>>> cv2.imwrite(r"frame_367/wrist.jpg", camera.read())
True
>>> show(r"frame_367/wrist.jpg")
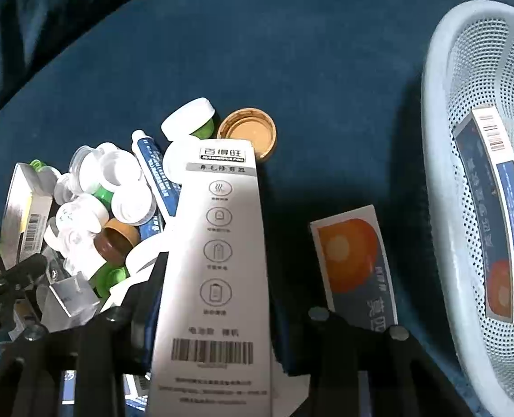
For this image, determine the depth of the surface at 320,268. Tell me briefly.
0.144 m.
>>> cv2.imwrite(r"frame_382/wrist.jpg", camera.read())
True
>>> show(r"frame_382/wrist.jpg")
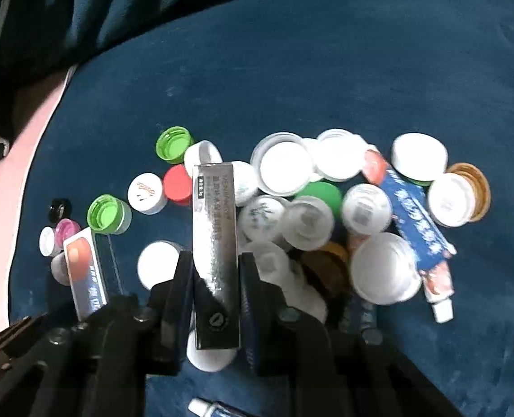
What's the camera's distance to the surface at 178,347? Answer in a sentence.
I'd estimate 0.070 m.
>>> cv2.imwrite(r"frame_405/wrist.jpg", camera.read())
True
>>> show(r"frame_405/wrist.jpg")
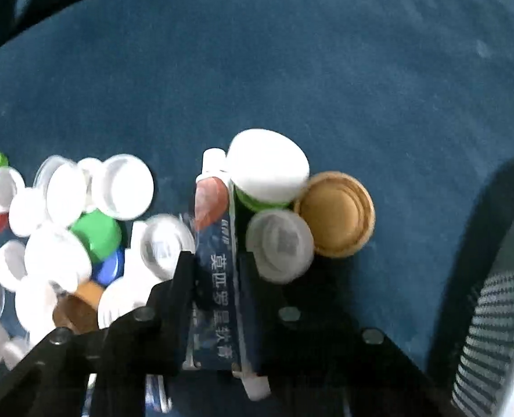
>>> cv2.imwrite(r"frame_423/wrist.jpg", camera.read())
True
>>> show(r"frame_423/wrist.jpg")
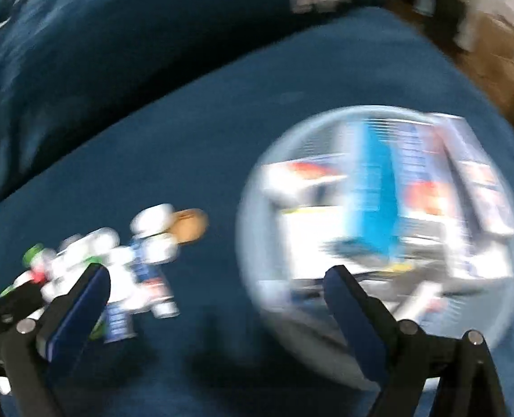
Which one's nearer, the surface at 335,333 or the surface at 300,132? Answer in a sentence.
The surface at 335,333 is in front.
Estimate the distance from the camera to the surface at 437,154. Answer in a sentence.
That's 0.201 m.
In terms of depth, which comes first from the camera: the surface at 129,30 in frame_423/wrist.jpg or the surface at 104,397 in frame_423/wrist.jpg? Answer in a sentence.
It's the surface at 104,397 in frame_423/wrist.jpg.
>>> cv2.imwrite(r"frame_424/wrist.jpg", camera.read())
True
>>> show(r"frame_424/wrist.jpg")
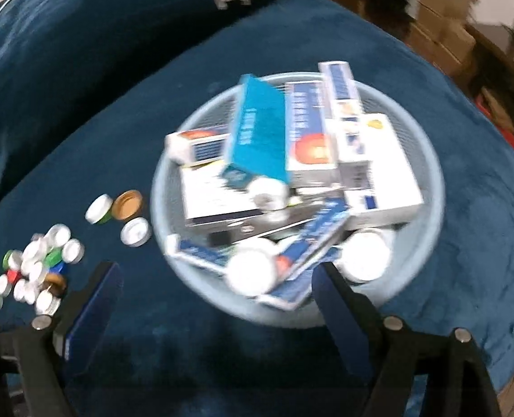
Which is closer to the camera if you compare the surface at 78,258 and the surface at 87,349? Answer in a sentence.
It's the surface at 87,349.
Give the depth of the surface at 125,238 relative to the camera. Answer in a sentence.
Its depth is about 0.291 m.
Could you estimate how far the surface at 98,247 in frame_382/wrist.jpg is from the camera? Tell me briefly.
Roughly 0.197 m.
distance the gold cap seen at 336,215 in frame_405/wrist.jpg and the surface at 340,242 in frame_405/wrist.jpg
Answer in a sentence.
My estimate is 0.014 m.
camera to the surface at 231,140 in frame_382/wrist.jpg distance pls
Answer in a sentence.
The camera is 0.213 m from the surface at 231,140 in frame_382/wrist.jpg.
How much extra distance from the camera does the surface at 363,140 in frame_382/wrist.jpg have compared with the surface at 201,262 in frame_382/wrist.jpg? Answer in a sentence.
It's 0.075 m farther away.
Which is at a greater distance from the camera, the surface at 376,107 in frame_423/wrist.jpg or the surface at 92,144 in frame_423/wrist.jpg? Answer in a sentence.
The surface at 92,144 in frame_423/wrist.jpg is the farther one.
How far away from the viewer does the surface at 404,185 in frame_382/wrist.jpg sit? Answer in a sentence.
The camera is 0.161 m from the surface at 404,185 in frame_382/wrist.jpg.
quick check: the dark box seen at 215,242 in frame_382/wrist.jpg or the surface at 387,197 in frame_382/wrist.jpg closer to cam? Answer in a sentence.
The dark box seen at 215,242 in frame_382/wrist.jpg is nearer.
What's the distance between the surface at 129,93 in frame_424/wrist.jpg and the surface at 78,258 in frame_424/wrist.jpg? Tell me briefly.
Estimated: 0.330 m.
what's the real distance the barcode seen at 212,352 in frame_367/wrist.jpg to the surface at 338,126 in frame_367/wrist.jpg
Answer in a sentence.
It comes to 0.163 m.
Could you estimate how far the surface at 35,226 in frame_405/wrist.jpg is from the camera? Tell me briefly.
0.123 m from the camera.
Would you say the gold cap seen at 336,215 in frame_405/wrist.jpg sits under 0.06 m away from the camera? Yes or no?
no
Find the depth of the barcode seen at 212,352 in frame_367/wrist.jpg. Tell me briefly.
Roughly 0.075 m from the viewpoint.
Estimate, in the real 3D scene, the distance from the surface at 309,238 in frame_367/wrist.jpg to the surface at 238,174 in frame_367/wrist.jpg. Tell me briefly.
approx 0.066 m
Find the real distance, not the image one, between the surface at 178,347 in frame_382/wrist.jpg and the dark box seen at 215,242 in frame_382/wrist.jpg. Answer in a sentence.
It comes to 0.053 m.
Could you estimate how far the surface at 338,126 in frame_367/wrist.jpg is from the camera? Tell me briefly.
0.182 m from the camera.
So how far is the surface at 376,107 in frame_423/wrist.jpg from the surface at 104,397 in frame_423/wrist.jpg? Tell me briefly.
roughly 0.414 m
